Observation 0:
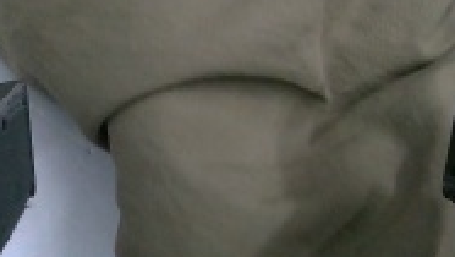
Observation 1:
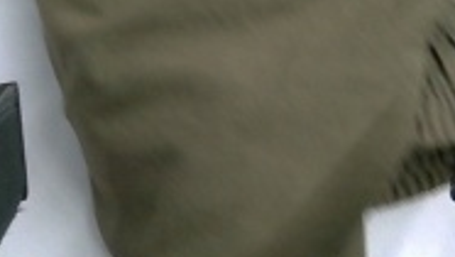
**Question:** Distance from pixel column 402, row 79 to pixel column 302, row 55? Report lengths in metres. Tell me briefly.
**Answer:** Close to 0.023 metres.

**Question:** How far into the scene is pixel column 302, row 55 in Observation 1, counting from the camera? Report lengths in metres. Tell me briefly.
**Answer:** 0.121 metres from the camera.

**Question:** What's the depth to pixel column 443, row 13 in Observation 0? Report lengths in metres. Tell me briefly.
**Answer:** Roughly 0.142 metres.

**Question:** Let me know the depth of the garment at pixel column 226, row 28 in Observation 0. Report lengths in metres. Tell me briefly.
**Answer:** 0.120 metres, roughly.

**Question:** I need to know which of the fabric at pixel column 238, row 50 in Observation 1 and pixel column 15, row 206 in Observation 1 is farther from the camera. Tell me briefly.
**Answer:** It's the fabric at pixel column 238, row 50 in Observation 1.

